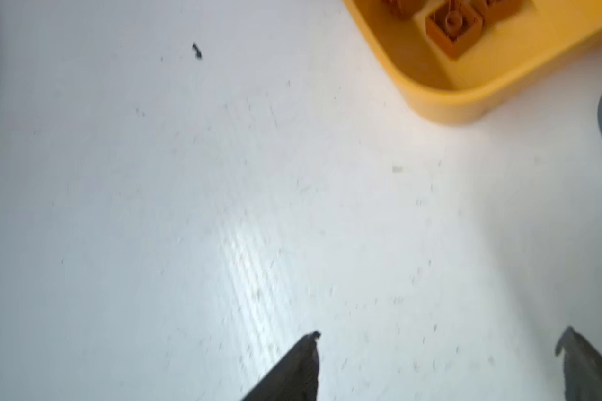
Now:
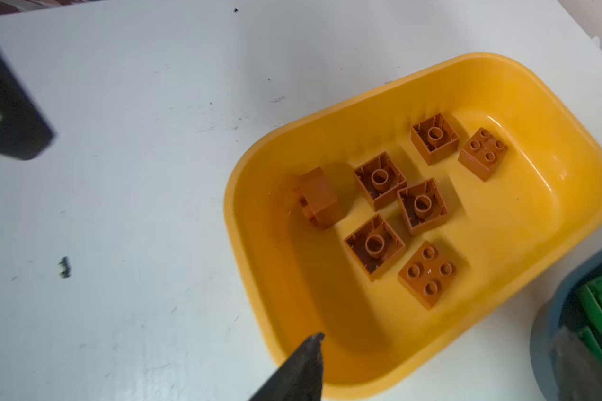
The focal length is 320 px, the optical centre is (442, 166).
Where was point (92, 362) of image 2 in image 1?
[235, 117]
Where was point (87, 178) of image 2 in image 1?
out of view
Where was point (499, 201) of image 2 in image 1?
out of view
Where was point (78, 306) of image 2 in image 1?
[214, 79]
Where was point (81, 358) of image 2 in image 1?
[227, 114]
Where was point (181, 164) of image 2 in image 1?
out of view
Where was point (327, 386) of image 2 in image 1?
[435, 90]
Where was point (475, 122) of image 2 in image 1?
out of view
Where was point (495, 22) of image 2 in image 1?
out of view
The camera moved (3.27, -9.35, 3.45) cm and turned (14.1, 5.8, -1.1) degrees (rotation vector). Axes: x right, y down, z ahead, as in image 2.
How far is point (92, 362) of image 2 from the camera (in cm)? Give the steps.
In image 1: (235, 117)
Lens distortion: small, but non-square pixels can throw off triangulation
Depth ≈ 19.7 cm
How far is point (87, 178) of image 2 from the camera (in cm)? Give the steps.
In image 1: out of view, so can't triangulate
Depth ≈ 24.9 cm
